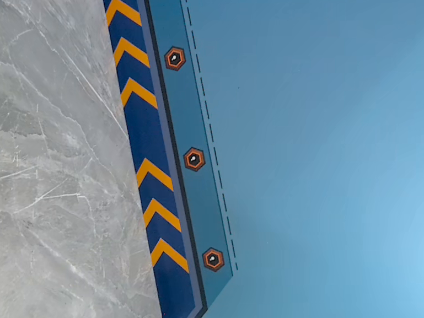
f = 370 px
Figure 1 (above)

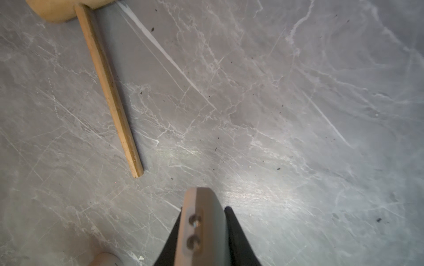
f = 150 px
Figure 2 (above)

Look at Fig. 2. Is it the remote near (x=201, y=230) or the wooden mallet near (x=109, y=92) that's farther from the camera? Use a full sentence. Checking the remote near (x=201, y=230) against the wooden mallet near (x=109, y=92), the farther from the camera turns out to be the wooden mallet.
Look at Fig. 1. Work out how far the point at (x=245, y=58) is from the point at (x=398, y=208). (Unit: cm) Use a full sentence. The Euclidean distance from the point at (x=245, y=58) to the point at (x=398, y=208) measures 36.6cm.
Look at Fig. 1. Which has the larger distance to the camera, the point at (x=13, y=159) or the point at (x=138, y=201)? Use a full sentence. Looking at the point at (x=13, y=159) and the point at (x=138, y=201), the one further back is the point at (x=138, y=201).
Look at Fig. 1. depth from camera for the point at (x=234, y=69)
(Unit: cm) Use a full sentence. In camera coordinates, the point at (x=234, y=69) has a depth of 75.6cm.
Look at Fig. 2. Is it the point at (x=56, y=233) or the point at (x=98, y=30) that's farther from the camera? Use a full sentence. Seen from the camera, of the point at (x=56, y=233) and the point at (x=98, y=30) the further one is the point at (x=56, y=233).
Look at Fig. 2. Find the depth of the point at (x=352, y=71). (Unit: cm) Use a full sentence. The estimated depth of the point at (x=352, y=71) from the camera is 12.4cm.
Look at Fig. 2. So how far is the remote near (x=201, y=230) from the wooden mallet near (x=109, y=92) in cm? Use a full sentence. The actual distance between the remote near (x=201, y=230) and the wooden mallet near (x=109, y=92) is close to 14.0cm.
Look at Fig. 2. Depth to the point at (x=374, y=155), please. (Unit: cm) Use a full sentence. Relative to the camera, the point at (x=374, y=155) sits at a depth of 13.4cm.
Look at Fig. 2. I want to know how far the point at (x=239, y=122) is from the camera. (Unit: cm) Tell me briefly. The scene depth at the point at (x=239, y=122) is 14.5cm.
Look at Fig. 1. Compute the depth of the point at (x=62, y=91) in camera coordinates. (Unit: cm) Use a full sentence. By my estimate, the point at (x=62, y=91) is 51.4cm from the camera.
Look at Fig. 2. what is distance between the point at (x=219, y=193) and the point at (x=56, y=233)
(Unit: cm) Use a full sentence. A straight line from the point at (x=219, y=193) to the point at (x=56, y=233) would be 23.9cm long.
